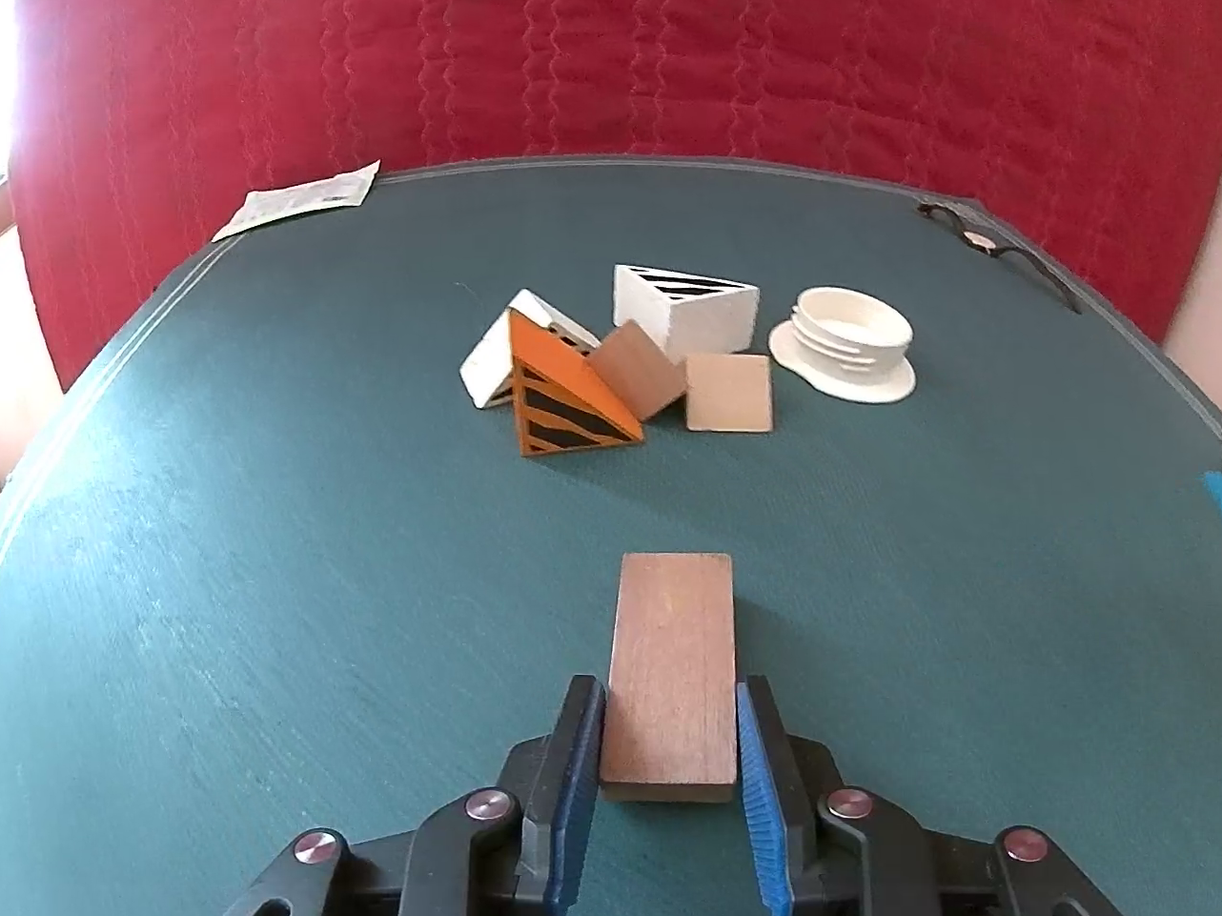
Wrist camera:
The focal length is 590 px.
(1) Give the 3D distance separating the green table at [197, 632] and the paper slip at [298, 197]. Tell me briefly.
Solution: About 44.3 cm apart.
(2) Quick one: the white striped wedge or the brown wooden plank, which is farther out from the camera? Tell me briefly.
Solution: The white striped wedge, I'd say.
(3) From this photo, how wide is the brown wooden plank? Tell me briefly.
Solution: Just about 2.7 cm.
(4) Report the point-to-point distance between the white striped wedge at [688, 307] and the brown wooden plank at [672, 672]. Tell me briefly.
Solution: About 14.1 cm apart.
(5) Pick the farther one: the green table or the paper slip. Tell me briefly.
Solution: The paper slip lies farther out.
